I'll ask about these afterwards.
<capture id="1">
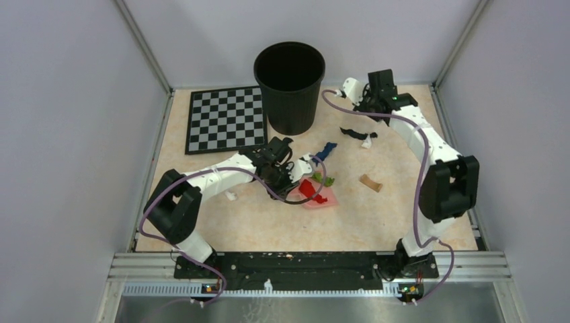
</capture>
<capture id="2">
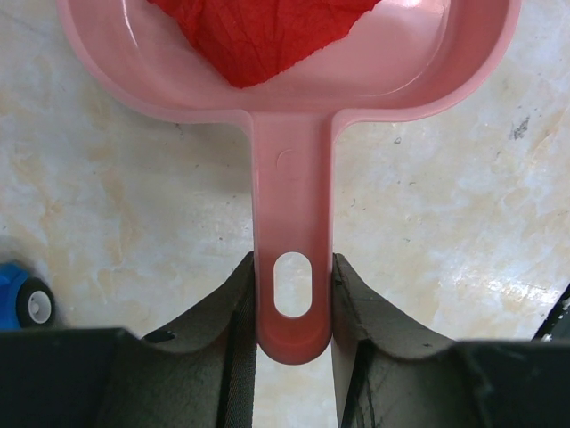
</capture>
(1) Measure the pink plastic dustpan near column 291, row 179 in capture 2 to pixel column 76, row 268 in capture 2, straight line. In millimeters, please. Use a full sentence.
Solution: The distance from the pink plastic dustpan near column 291, row 179 in capture 2 to pixel column 76, row 268 in capture 2 is 126 millimetres.
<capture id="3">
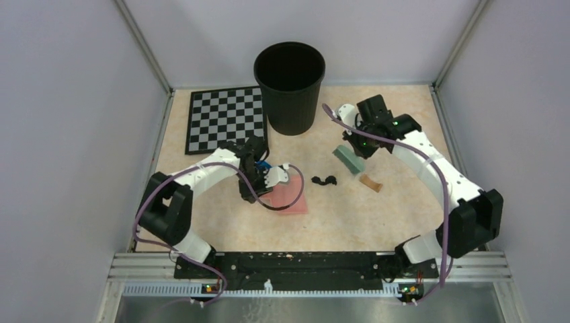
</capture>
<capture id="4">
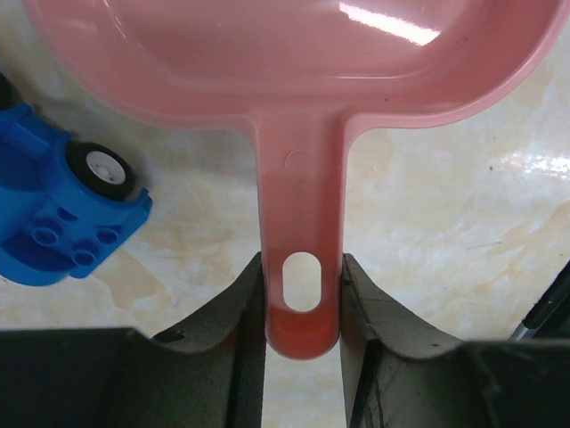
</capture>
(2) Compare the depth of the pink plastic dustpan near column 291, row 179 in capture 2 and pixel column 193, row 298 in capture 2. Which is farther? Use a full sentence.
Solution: Ranking the pink plastic dustpan near column 291, row 179 in capture 2 and pixel column 193, row 298 in capture 2 by depth, the farther comes out as pixel column 193, row 298 in capture 2.
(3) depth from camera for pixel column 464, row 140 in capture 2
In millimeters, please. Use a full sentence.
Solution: Seen from the camera, pixel column 464, row 140 in capture 2 lies at a depth of 176 millimetres.
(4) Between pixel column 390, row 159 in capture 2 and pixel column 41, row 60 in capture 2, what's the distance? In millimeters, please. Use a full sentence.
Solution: As the crow flies, pixel column 390, row 159 in capture 2 to pixel column 41, row 60 in capture 2 is 149 millimetres.
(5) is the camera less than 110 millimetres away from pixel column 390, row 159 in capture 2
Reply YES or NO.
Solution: NO
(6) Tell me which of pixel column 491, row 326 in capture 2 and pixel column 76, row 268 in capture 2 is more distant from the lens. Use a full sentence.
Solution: Of pixel column 491, row 326 in capture 2 and pixel column 76, row 268 in capture 2, the more distant from the viewpoint is pixel column 491, row 326 in capture 2.
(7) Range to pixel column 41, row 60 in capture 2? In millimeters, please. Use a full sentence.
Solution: Measured from the camera, pixel column 41, row 60 in capture 2 is 150 millimetres away.
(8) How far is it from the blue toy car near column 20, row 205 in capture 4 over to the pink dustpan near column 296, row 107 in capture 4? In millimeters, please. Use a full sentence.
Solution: The real-world distance between the blue toy car near column 20, row 205 in capture 4 and the pink dustpan near column 296, row 107 in capture 4 is approximately 99 millimetres.
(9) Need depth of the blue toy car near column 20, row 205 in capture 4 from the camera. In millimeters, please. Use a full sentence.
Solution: The blue toy car near column 20, row 205 in capture 4 is at a depth of 132 millimetres.
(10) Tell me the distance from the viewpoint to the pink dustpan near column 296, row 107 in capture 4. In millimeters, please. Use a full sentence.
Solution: The pink dustpan near column 296, row 107 in capture 4 sits 106 millimetres from the camera.
